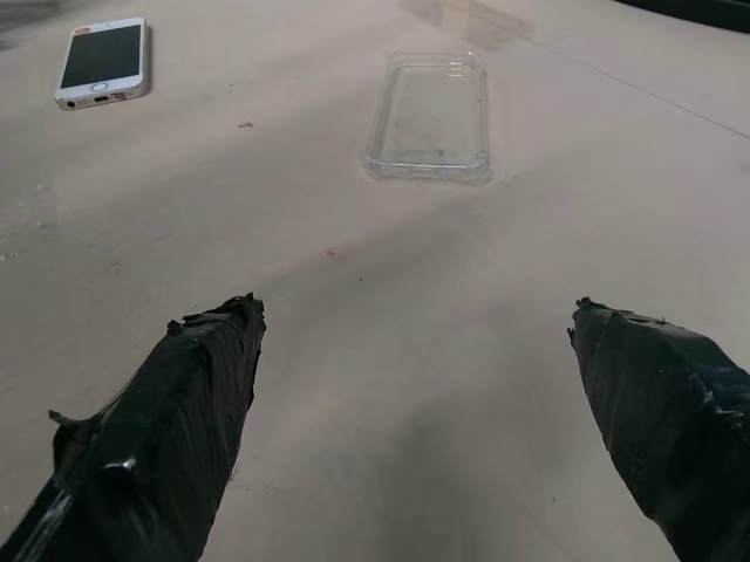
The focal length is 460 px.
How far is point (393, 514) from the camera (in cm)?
12.5
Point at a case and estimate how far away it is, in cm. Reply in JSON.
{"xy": [428, 114], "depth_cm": 25.6}
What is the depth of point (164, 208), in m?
0.224
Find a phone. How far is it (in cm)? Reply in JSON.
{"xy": [102, 61], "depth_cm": 32.1}
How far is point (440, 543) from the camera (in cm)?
11.8
